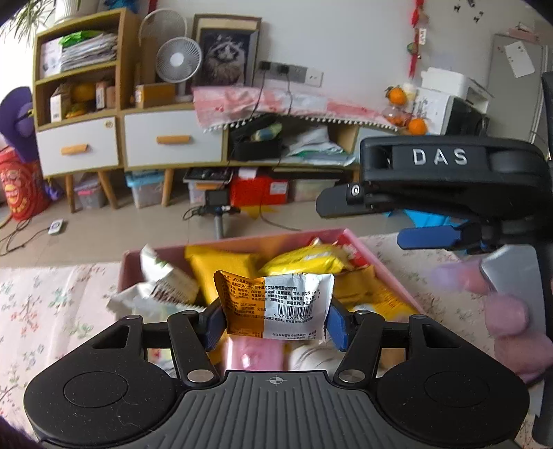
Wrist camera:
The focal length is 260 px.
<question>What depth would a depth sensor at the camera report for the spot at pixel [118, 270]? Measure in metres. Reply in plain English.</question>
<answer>Estimated at 0.254 metres.</answer>
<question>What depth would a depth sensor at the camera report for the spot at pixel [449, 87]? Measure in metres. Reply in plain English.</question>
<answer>Estimated at 0.924 metres.</answer>
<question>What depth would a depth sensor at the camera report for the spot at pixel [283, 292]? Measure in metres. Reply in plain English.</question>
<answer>Estimated at 0.125 metres.</answer>
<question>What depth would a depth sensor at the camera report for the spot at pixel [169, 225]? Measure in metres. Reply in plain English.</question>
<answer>Estimated at 0.892 metres.</answer>
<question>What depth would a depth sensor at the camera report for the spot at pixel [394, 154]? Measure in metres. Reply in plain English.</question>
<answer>Estimated at 0.082 metres.</answer>
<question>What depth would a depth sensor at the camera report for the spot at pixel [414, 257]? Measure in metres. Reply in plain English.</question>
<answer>Estimated at 0.347 metres.</answer>
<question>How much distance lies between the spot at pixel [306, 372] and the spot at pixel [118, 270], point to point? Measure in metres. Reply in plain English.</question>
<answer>Roughly 0.270 metres.</answer>
